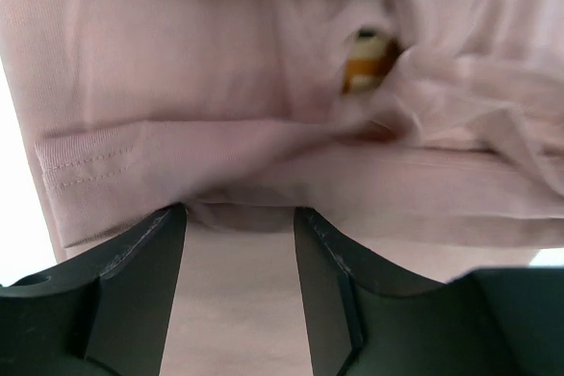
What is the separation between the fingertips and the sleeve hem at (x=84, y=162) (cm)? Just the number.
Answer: 6.0
